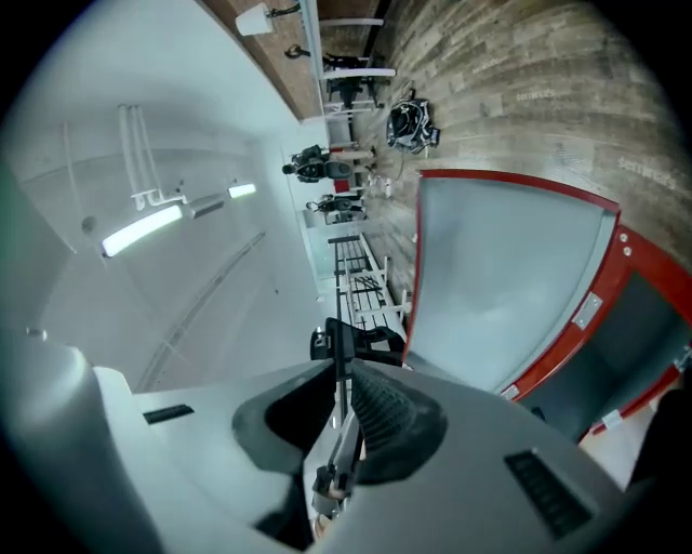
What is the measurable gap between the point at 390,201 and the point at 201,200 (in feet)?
9.540

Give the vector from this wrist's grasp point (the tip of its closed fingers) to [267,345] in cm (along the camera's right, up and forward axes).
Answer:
(-230.9, -189.8, 437.4)

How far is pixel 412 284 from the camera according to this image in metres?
1.836

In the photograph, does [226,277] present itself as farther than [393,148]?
Yes

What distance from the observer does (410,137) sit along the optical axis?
99.3 cm

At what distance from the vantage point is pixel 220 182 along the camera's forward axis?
105.68 inches

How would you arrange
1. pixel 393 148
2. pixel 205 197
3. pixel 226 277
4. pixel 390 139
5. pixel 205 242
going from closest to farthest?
pixel 390 139, pixel 393 148, pixel 205 197, pixel 205 242, pixel 226 277

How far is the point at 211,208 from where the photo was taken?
2.186m

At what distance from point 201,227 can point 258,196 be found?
259.9 centimetres

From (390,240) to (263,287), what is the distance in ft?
13.489

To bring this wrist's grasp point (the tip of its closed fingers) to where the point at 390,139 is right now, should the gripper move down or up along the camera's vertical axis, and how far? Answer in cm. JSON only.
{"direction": "up", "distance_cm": 139.6}

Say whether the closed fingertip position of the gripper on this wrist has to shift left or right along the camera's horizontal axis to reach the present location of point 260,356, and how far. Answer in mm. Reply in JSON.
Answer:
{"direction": "left", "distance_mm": 2336}

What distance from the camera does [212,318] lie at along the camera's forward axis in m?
2.677

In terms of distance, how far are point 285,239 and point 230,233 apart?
2155mm

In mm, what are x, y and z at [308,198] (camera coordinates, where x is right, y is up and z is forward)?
(-1125, 2602, 4762)

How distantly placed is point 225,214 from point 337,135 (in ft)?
11.977

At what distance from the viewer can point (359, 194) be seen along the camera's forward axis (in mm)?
4541

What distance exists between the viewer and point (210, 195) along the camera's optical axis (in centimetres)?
212.3

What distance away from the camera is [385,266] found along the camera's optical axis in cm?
280.1

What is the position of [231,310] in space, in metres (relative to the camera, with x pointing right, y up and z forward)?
(-2.597, -0.668, 3.311)

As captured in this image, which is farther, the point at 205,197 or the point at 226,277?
the point at 226,277

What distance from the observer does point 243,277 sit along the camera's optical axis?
3.880m

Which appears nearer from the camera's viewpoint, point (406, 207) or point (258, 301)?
point (406, 207)

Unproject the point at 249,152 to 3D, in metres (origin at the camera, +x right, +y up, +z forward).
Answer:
(-2.786, 3.783, 3.640)

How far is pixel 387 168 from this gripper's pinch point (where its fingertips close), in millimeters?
2443

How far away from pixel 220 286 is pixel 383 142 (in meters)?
3.937

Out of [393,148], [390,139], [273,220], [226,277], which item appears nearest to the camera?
[390,139]
